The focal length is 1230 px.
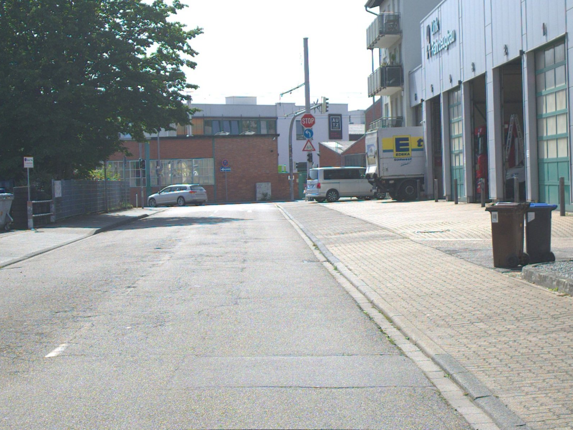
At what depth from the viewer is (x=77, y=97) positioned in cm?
4988

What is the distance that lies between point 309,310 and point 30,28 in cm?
3822

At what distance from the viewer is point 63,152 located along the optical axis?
2136 inches

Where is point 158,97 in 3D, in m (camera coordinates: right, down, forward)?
(-5.28, -4.83, 50.57)

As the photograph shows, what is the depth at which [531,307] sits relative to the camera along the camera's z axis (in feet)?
42.3

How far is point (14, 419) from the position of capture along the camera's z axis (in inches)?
314

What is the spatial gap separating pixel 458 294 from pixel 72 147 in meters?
35.9

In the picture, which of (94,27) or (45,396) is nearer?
(45,396)

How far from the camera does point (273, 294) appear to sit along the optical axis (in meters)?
16.3

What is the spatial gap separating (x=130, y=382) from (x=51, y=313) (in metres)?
5.29

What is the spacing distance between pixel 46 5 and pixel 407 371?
132 feet

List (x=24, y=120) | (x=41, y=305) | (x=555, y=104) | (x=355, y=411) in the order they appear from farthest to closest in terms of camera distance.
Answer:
(x=24, y=120), (x=555, y=104), (x=41, y=305), (x=355, y=411)

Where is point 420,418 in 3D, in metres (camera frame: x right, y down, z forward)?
(0.86, 1.31, 7.95)

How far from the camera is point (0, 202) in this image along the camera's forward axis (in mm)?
38293

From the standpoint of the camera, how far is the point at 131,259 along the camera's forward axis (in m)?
23.4

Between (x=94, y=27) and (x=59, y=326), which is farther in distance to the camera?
(x=94, y=27)

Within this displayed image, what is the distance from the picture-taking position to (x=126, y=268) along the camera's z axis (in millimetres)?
21445

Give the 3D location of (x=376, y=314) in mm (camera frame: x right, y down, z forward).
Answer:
(1020, 1117, 13874)

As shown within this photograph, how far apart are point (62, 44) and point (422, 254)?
30.2 metres

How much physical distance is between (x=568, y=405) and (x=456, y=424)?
0.81 metres

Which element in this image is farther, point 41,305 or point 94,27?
point 94,27

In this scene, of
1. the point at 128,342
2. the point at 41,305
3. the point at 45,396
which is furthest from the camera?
the point at 41,305

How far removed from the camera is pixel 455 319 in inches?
499
